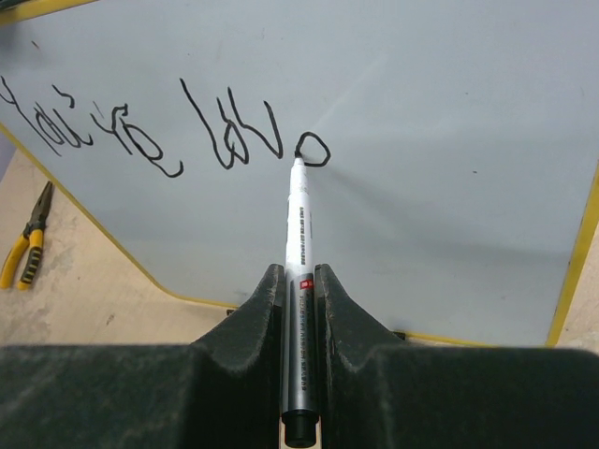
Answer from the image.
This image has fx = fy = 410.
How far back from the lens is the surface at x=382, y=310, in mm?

298 mm

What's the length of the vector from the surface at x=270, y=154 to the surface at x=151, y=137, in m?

0.072 m

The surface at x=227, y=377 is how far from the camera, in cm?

4.5 cm

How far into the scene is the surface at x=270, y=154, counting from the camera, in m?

0.210 m

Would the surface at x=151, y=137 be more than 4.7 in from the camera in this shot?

yes

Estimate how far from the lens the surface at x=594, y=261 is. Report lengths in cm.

30.4 cm

